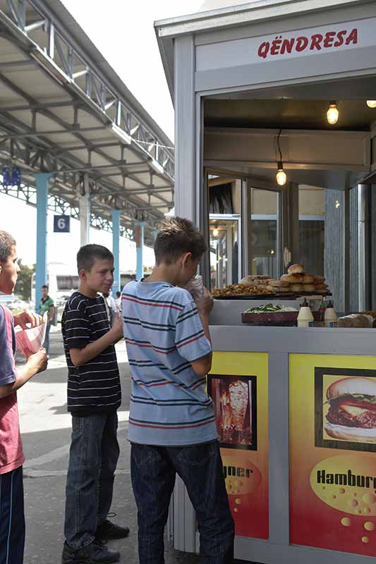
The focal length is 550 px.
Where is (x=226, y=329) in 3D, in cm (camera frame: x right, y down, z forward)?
(23, 29, 332)

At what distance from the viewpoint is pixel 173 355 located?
7.32 feet

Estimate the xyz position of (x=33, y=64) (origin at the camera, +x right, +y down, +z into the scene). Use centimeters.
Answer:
(-305, -430, 1088)

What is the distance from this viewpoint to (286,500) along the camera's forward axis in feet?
10.4

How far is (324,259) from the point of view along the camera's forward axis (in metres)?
10.1

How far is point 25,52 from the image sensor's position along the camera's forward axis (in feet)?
33.7

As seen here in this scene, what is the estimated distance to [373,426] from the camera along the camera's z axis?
9.91 ft

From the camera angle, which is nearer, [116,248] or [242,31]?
[242,31]

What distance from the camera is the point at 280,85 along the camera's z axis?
347 centimetres

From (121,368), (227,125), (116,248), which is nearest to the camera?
(227,125)

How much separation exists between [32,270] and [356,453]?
77.3 m

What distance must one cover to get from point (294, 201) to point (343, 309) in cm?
205

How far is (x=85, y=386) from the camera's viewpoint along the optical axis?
3297 millimetres

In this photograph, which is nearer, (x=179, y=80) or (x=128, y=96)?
(x=179, y=80)

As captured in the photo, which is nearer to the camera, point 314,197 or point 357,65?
point 357,65

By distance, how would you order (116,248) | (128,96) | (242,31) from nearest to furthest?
1. (242,31)
2. (128,96)
3. (116,248)

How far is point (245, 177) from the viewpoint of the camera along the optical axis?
841cm

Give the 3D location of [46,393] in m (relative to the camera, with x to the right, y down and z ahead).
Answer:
(-2.38, 1.87, 9.25)

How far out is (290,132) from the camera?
745 cm

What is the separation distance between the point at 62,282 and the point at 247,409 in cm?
3818

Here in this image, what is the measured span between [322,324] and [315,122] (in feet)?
14.7

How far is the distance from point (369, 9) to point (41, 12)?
27.3ft

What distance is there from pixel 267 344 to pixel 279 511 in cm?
97
